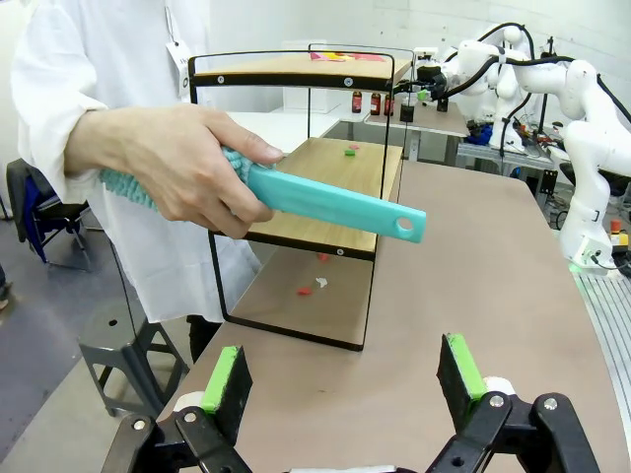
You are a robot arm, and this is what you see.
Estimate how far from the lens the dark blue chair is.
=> about 1.746 m
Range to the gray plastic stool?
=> about 1.037 m
